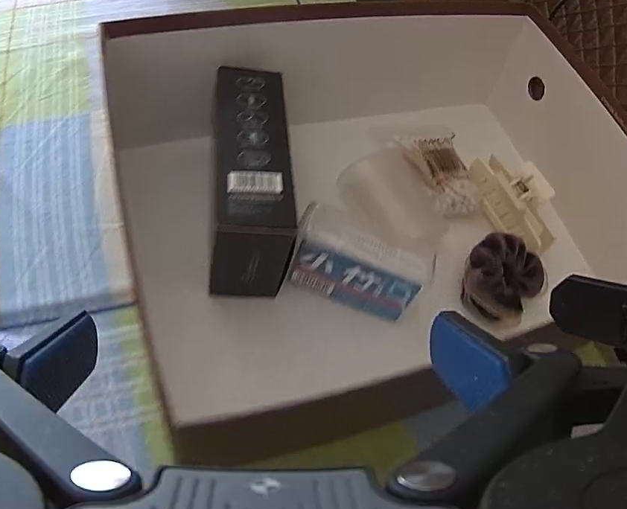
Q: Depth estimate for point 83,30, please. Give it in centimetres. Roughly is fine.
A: 47 cm
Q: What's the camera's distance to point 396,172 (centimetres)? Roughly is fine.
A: 40 cm
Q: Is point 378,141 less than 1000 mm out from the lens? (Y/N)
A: Y
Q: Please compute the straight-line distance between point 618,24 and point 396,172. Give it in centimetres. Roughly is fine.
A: 55 cm
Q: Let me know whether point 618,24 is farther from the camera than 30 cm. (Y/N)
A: Y
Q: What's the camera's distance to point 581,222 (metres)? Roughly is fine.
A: 0.42 m
